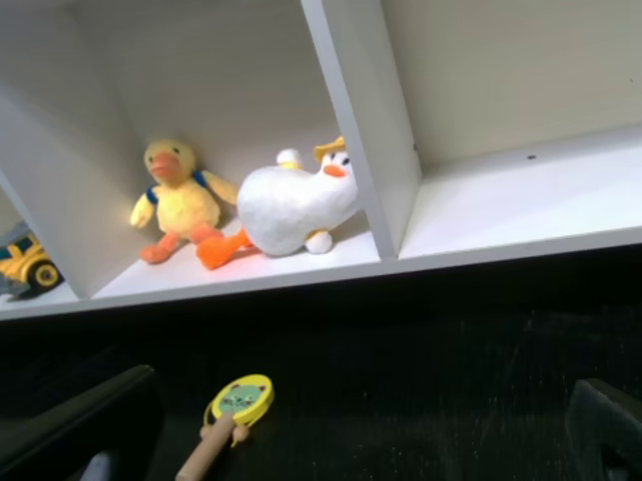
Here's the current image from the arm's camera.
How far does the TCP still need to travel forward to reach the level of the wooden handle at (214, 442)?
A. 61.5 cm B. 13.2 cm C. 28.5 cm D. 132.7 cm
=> B
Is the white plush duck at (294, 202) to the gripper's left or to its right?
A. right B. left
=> B
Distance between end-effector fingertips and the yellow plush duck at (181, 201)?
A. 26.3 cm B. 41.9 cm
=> B
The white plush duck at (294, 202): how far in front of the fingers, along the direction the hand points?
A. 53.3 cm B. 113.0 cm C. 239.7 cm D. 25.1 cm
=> D
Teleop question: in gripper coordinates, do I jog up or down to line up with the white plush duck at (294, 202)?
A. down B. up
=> A
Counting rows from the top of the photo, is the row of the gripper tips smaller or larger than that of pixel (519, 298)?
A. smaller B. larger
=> B
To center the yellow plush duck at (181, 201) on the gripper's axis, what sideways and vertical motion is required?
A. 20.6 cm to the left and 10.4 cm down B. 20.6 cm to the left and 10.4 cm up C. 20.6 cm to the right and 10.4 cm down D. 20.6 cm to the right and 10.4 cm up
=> A
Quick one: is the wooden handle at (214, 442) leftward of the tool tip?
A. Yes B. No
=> A
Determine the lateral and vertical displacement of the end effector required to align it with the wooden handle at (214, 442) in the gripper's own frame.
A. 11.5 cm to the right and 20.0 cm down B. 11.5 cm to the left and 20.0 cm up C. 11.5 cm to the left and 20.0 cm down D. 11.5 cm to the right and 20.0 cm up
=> C
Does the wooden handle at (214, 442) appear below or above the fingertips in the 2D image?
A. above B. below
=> B
